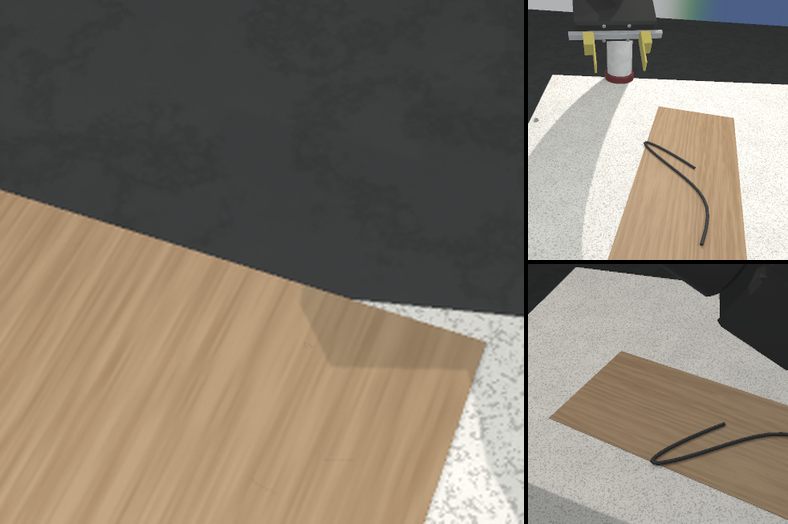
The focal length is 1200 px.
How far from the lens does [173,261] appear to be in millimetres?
426

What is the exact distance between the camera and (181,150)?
5.033ft

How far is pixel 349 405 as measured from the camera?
388 millimetres

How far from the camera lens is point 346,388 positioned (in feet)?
1.287
